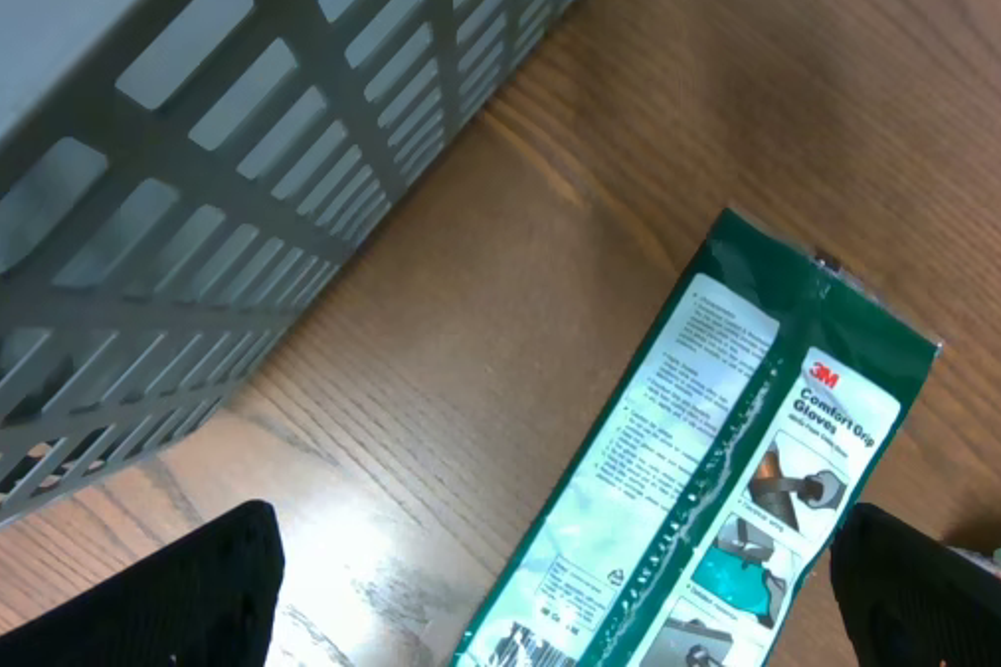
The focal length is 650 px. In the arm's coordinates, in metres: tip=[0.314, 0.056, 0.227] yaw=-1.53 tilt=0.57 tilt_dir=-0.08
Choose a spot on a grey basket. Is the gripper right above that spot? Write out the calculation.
Grey basket: at (141, 220)
Where the gripper would land: (513, 429)
Offset right in the image ≈ -0.079 m
Offset up in the image ≈ 0.053 m
Image right, in the arm's axes = (cos(yaw), sin(yaw)) = (cos(-1.53), sin(-1.53)) = (0.041, -0.999)
Image up, in the arm's axes = (-sin(yaw), cos(yaw)) = (0.999, 0.041)
Move = offset right × image right + offset up × image up = -0.079 × (0.041, -0.999) + 0.053 × (0.999, 0.041) = (0.050, 0.081) m
Goal = tip + move = (0.314, 0.056) + (0.050, 0.081) = (0.364, 0.137) m
Distance to move = √(0.050² + 0.081²) = 0.095 m
Lined up (within 0.02 m)? 0.095 ≥ 0.02, so no
